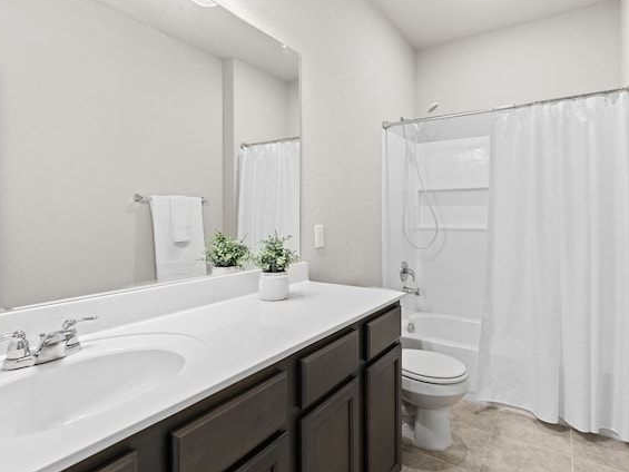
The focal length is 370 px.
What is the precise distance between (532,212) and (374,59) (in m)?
1.44

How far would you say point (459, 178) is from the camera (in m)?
2.98

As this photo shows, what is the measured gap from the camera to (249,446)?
87 cm

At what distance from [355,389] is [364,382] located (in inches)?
2.8

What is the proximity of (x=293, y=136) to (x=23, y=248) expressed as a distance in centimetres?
117

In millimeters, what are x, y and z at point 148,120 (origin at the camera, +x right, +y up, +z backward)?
(-560, 392, -1274)

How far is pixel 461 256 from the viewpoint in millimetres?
2981

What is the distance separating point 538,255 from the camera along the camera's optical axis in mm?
2095

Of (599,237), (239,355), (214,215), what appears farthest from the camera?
(599,237)

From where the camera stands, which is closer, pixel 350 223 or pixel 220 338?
pixel 220 338

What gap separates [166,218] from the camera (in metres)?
1.33

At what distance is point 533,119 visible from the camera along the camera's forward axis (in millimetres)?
2091

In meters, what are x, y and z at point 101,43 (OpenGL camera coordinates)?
(-0.64, 0.58, -1.13)

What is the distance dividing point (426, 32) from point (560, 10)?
0.93m

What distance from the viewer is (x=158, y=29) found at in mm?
1297

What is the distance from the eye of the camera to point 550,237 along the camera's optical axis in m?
2.07

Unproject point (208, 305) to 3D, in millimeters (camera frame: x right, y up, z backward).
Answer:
(-396, -260, -1431)

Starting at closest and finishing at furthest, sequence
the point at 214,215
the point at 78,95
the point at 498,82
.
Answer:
1. the point at 78,95
2. the point at 214,215
3. the point at 498,82

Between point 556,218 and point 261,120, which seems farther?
point 556,218

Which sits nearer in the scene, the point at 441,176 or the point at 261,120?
the point at 261,120

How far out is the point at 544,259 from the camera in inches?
82.1

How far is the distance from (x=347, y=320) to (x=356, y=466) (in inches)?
20.8

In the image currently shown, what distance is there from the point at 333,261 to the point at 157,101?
121 cm
